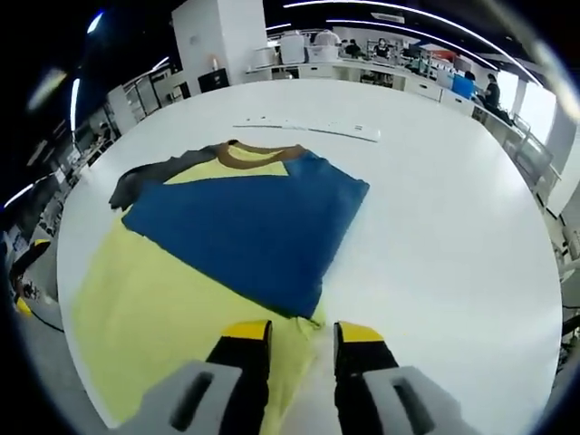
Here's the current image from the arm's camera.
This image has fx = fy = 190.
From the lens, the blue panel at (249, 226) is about 17 centimetres away.
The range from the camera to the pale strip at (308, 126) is 31 centimetres.
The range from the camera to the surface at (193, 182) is 23 centimetres.
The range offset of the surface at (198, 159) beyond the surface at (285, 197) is 8 centimetres.
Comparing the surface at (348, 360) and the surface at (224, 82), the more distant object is the surface at (224, 82).
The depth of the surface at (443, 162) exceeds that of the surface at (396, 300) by 10 centimetres.
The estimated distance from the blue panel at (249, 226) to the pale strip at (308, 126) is 24 centimetres.
